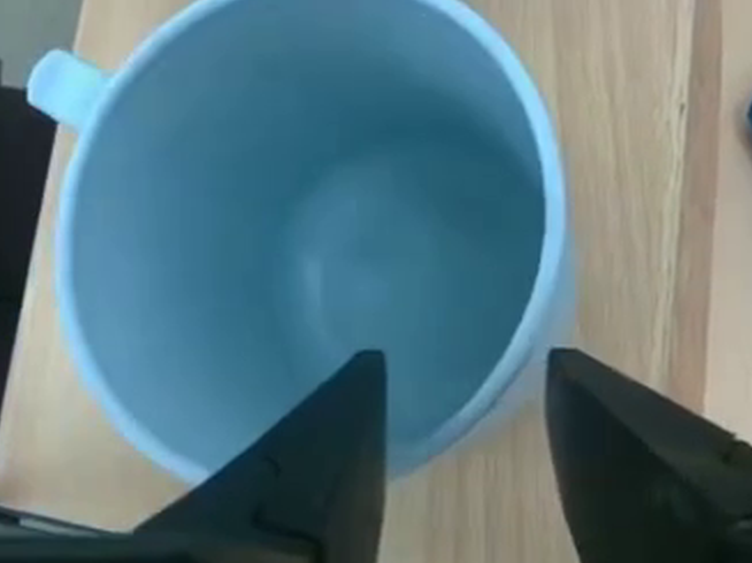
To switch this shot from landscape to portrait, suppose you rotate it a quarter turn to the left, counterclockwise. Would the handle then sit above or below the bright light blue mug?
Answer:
Below.
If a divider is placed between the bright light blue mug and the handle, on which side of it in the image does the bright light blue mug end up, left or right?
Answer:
Right.
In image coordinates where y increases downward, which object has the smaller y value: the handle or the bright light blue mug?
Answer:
The handle.
